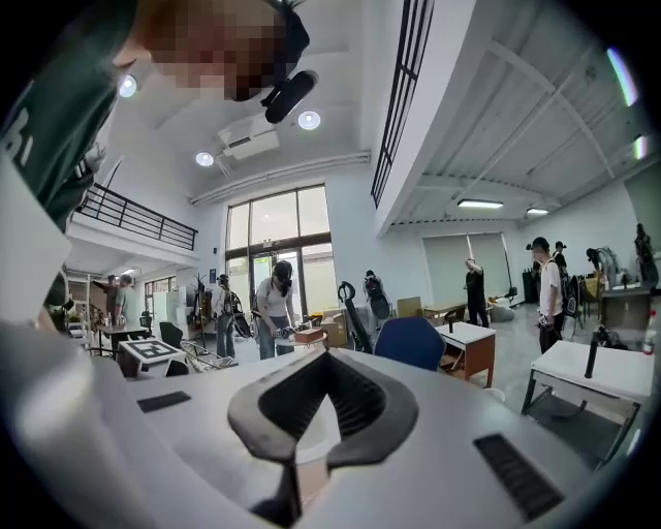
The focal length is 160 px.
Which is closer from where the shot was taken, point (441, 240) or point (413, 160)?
point (413, 160)

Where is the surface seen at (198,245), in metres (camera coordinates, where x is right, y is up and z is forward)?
(-4.286, 0.822, 4.181)

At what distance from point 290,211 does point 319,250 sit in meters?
1.486

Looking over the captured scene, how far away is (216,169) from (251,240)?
9.207 ft

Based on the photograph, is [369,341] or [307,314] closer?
[369,341]

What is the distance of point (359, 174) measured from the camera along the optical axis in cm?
393.6

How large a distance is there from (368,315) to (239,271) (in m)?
3.784

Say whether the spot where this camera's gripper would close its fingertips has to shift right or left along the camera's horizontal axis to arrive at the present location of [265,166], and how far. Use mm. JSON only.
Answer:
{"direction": "left", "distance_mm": 1901}

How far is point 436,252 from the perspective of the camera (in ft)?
11.452

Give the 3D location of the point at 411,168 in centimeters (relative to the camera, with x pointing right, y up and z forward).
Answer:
(90.8, 114.3, 146.3)

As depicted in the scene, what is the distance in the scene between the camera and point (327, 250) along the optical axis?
4044 millimetres

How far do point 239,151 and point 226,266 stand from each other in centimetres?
329.8

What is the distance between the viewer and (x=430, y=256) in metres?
3.492

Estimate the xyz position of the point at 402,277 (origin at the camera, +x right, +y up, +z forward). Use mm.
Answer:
(1671, -160, 3466)

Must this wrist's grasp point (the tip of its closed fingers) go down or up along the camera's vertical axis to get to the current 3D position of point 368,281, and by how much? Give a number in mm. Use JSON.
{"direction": "down", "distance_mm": 148}

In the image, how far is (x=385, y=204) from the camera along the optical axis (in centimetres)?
259.2

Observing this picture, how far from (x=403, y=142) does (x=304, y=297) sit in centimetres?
365.6

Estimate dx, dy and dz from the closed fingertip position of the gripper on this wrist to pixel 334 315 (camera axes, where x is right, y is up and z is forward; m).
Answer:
(0.079, -0.891, 3.097)

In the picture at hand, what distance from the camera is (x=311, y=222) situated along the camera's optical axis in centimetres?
416.5

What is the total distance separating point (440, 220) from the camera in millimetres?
3442

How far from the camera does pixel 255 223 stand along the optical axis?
437.1 cm

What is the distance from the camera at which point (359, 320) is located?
1086 millimetres

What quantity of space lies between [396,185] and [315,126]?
249.6 centimetres

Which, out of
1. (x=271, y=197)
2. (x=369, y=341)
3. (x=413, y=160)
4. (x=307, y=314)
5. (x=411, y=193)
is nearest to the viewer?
(x=369, y=341)

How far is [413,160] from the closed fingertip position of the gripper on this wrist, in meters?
1.970

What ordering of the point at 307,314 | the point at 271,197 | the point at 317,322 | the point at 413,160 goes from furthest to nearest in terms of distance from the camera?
the point at 271,197 > the point at 307,314 > the point at 317,322 > the point at 413,160

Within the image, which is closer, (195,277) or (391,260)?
(391,260)
